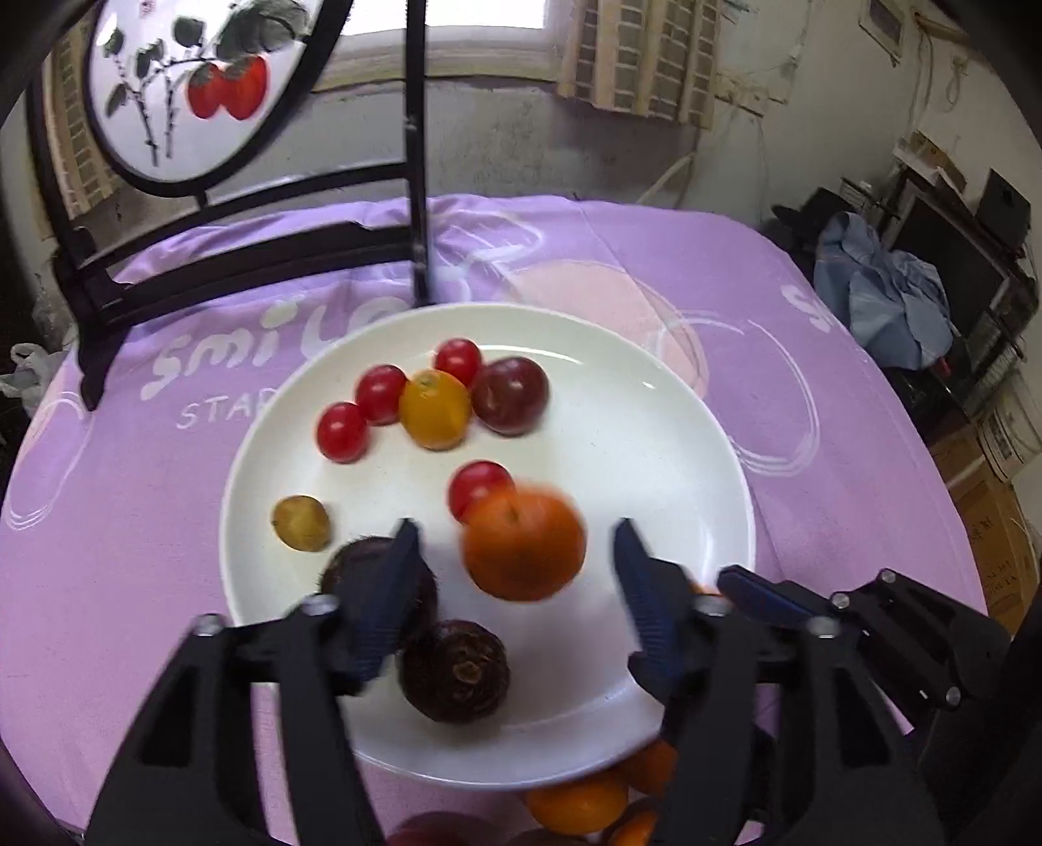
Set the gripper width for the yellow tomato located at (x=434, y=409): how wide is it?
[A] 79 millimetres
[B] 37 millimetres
B
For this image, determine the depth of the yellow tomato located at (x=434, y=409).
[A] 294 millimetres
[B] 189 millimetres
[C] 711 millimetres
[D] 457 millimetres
B
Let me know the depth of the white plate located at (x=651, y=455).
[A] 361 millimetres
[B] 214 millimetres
B
